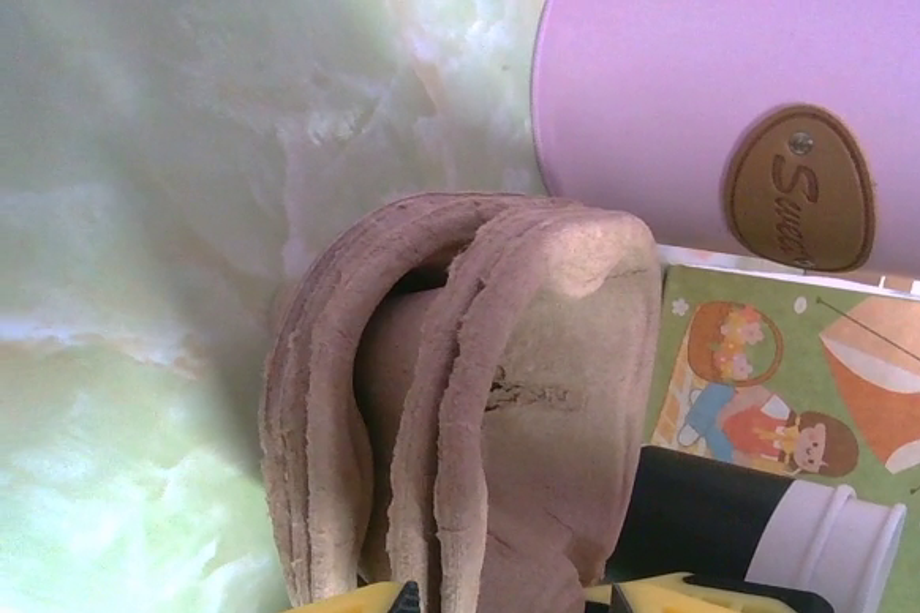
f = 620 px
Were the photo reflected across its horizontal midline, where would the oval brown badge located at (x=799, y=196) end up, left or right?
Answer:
right
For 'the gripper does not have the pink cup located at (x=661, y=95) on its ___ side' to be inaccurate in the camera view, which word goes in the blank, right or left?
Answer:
right
